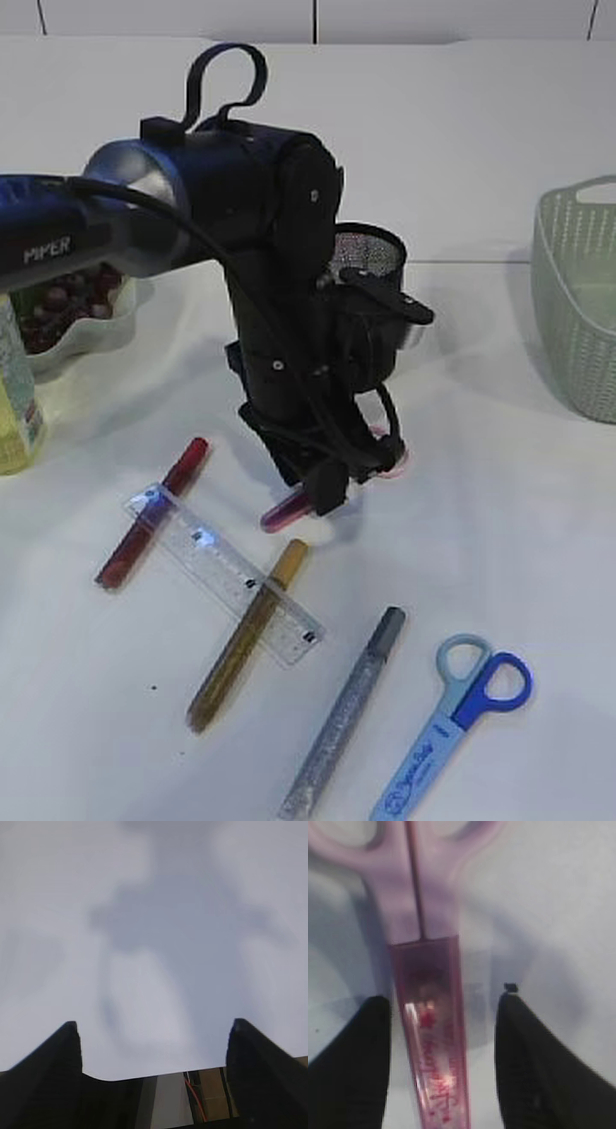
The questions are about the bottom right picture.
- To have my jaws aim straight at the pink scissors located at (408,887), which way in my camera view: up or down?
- Looks like up.
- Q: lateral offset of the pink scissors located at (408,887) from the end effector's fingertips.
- I'd say 9 millimeters left.
